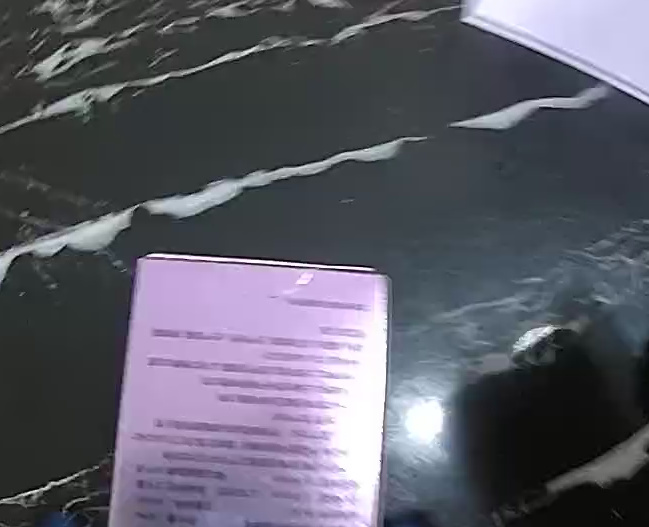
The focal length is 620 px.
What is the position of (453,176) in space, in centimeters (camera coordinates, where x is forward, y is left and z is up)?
(15.6, -3.4, 2.3)

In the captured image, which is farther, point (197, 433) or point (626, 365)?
point (626, 365)

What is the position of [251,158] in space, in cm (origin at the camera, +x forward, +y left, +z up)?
(14.8, 1.7, 2.6)

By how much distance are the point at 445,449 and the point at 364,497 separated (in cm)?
2.9

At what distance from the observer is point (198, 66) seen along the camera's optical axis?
0.158 m

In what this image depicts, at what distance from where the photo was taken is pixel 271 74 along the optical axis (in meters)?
0.160

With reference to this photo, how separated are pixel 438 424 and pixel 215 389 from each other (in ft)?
0.167

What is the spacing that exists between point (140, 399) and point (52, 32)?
115mm

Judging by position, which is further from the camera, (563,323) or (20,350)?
(563,323)

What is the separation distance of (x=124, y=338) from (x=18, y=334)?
25mm

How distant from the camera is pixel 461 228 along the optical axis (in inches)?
5.91

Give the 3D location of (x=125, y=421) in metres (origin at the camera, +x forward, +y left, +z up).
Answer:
(0.105, 0.036, -0.029)

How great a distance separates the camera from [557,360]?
0.141 metres

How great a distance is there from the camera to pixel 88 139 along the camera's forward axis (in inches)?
5.69

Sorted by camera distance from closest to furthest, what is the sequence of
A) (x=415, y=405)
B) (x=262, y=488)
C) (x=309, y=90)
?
(x=262, y=488) → (x=415, y=405) → (x=309, y=90)

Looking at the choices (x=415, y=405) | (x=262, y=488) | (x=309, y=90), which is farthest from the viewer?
(x=309, y=90)

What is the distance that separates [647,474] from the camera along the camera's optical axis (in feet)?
0.438

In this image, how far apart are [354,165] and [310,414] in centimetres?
6.7

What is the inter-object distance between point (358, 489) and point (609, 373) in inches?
3.01

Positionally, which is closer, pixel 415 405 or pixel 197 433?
pixel 197 433

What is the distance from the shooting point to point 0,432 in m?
0.114

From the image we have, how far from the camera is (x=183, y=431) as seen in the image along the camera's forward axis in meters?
0.106

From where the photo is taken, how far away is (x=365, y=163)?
15.3 centimetres
